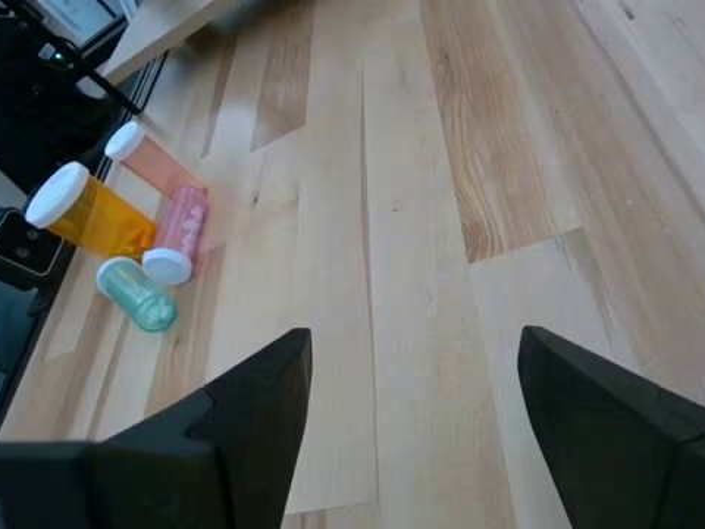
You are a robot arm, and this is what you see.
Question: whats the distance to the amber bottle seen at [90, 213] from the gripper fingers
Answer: 255 millimeters.

